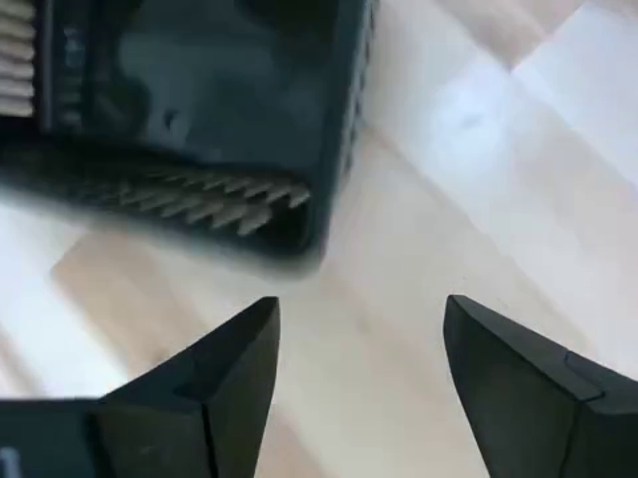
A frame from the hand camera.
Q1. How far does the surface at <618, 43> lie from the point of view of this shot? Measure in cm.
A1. Close to 13.1 centimetres.

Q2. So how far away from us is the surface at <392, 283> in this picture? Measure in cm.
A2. Roughly 14.8 centimetres from the viewpoint.

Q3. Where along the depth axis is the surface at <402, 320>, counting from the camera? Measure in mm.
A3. It's 147 millimetres away.

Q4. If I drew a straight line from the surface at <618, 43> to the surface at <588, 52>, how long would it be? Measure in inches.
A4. About 0.4 inches apart.

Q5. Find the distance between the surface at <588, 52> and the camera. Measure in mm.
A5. About 133 millimetres from the camera.

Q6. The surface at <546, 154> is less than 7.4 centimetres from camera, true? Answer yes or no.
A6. no

